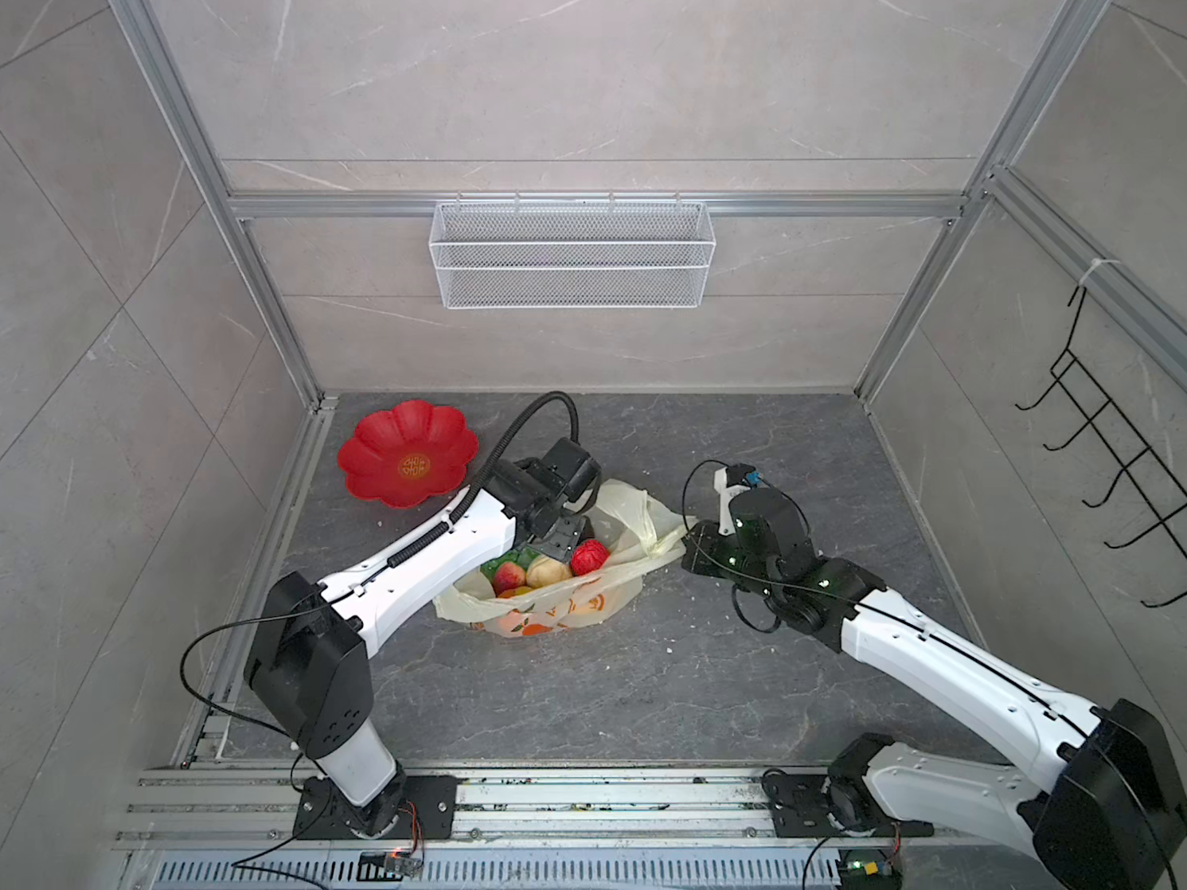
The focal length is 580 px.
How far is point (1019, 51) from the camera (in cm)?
79.0
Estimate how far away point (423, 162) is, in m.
0.891
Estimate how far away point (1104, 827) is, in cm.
39.1
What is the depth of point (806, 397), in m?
1.238
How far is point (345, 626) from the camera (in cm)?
44.1
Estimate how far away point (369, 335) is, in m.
1.156
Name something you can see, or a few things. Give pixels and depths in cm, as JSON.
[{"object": "black wire hook rack", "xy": [1142, 478], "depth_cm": 68.9}]
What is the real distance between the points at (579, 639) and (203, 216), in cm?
88.0
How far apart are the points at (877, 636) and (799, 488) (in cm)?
57.8
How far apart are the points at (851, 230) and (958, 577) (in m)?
0.629
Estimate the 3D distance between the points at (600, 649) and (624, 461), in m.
0.369
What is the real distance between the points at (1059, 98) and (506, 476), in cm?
91.7
